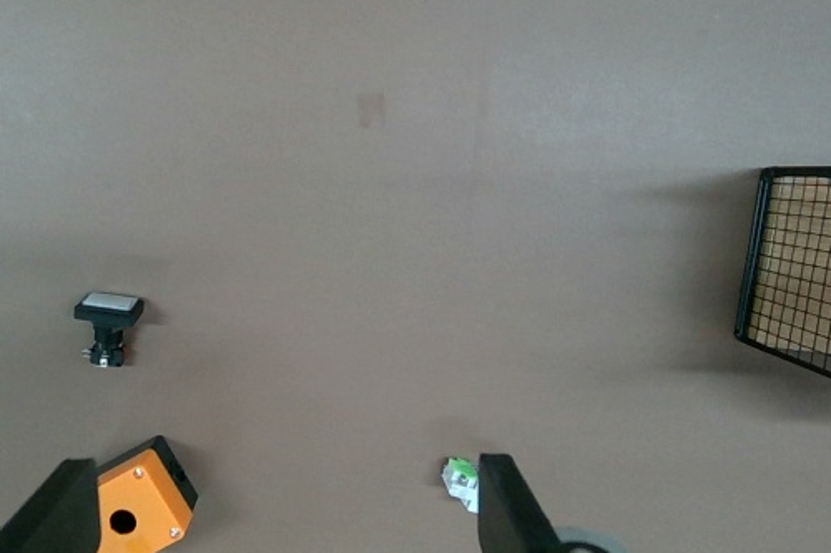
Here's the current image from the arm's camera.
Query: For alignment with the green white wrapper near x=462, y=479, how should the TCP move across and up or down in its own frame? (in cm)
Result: 12.2 cm to the right and 18.7 cm down
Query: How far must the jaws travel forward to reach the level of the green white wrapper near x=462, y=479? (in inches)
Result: 14.7 in
